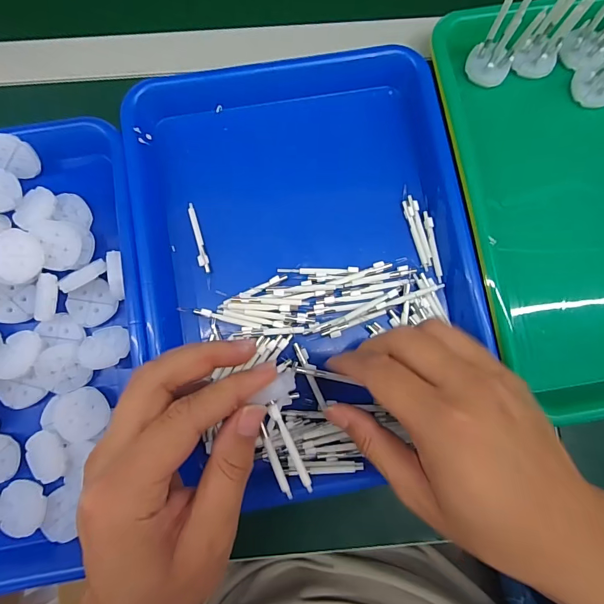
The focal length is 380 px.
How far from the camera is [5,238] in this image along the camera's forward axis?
275 mm

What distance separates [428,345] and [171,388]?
144mm

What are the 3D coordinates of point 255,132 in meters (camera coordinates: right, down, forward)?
(-0.040, -0.147, 0.330)

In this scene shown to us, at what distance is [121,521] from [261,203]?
24.5cm

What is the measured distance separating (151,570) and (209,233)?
227mm

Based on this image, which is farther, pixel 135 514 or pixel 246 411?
pixel 246 411

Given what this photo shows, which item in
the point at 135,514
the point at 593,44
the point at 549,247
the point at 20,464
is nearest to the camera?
the point at 135,514

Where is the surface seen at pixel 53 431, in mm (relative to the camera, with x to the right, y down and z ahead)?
(-180, 94, 276)

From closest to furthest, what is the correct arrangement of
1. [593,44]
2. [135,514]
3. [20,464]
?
[135,514] → [20,464] → [593,44]

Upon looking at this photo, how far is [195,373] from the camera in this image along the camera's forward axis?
201mm

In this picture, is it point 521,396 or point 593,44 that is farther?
point 593,44

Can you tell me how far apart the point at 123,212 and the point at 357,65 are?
0.734ft

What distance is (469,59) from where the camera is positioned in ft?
1.059

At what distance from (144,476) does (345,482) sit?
0.496ft

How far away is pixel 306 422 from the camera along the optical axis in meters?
0.291

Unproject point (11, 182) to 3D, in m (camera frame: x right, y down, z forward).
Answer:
(-0.232, -0.096, 0.304)

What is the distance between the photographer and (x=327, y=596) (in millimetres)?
307

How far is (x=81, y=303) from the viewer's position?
29.4cm

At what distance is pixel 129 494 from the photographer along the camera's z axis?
16.3cm

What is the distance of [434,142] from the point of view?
304 millimetres

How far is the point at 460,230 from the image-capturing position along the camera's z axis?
0.293m

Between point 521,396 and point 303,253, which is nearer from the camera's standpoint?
point 521,396

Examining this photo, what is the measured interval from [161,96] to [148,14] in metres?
1.208
